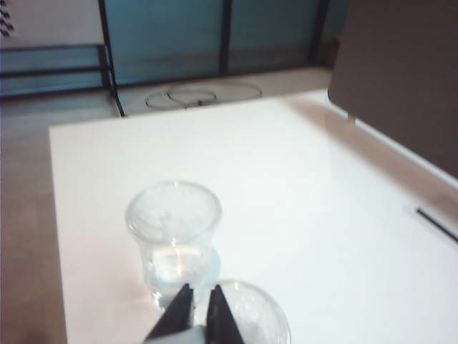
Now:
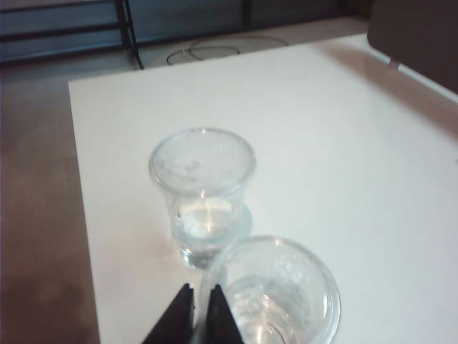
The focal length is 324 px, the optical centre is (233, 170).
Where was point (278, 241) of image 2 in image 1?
[237, 285]
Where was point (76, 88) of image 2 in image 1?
[57, 135]
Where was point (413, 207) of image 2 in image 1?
[365, 251]
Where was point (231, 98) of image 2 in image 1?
[205, 146]
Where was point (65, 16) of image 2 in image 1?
[46, 57]
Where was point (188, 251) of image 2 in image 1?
[159, 294]
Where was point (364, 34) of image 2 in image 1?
[326, 91]
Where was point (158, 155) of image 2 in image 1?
[134, 207]
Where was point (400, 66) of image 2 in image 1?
[356, 120]
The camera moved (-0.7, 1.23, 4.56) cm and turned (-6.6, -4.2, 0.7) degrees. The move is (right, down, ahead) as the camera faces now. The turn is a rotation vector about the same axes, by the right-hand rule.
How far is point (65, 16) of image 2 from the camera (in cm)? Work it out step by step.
Same point in image 1: (46, 57)
Lens distortion: small
With the camera's turn undone = (46, 57) rotated by (6.6, 4.2, -0.7) degrees = (67, 21)
Shift in y = 21 - 16 = 5 px, too small to triangulate
Depth by eye ≈ 229.6 cm
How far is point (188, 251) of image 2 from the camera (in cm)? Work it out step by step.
Same point in image 1: (159, 294)
Lens distortion: small
With the camera's turn undone = (159, 294) rotated by (6.6, 4.2, -0.7) degrees = (187, 252)
Shift in x = 187 - 188 = -1 px, too small to triangulate
Depth by eye ≈ 34.3 cm
